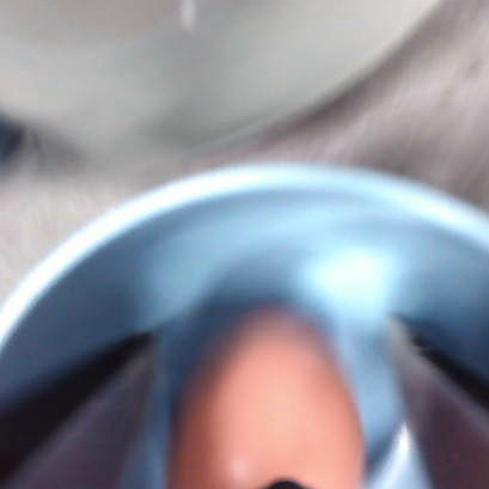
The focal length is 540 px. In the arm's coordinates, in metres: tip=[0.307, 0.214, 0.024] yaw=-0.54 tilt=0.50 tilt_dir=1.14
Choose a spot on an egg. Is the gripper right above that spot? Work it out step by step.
Egg: pixel (266, 419)
Going straight down, the gripper lands at: (276, 342)
Error right in the picture ≈ 0.000 m
Error up in the picture ≈ -0.013 m
Picture right, in the arm's axes = (cos(yaw), sin(yaw)) = (cos(-0.54), sin(-0.54)) = (0.858, -0.514)
Picture up, in the arm's axes = (-sin(yaw), cos(yaw)) = (0.514, 0.858)
Move = error right * picture right + error up * picture up = 0.000 * (0.858, -0.514) + (-0.013) * (0.514, 0.858) = (-0.007, -0.011) m
Target = tip + move = (0.307, 0.214) + (-0.007, -0.011) = (0.300, 0.203) m
Length of the move = sqrt((-0.007)^2 + (-0.011)^2) = 0.013 m
Lined up (within 0.02 m)? 0.013 < 0.02, so yes
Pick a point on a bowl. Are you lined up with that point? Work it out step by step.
Bowl: pixel (78, 312)
Going straight down, the gripper lands at: (276, 342)
Error right in the picture ≈ -0.037 m
Error up in the picture ≈ 0.007 m
Picture right, in the arm's axes = (cos(yaw), sin(yaw)) = (cos(-0.54), sin(-0.54)) = (0.858, -0.514)
Picture up, in the arm's axes = (-sin(yaw), cos(yaw)) = (0.514, 0.858)
Move = error right * picture right + error up * picture up = -0.037 * (0.858, -0.514) + 0.007 * (0.514, 0.858) = (-0.028, 0.025) m
Target = tip + move = (0.307, 0.214) + (-0.028, 0.025) = (0.279, 0.239) m
Length of the move = sqrt((-0.028)^2 + 0.025^2) = 0.038 m
Lined up (within 0.02 m)? 0.038 >= 0.02, so no
